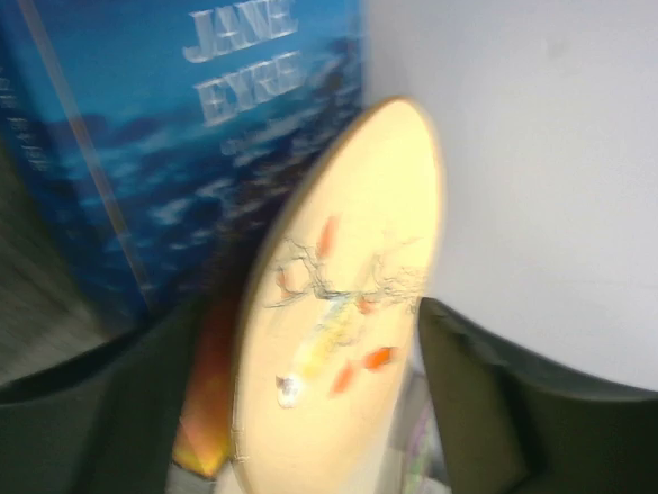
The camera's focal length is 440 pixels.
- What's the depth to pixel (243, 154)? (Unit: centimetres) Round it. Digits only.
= 16
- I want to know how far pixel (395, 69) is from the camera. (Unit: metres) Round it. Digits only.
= 0.26
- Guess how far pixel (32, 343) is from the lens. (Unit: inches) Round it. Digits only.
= 5
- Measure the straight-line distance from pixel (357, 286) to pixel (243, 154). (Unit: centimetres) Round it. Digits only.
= 11
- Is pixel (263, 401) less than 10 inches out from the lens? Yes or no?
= yes
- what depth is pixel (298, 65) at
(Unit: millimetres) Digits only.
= 171
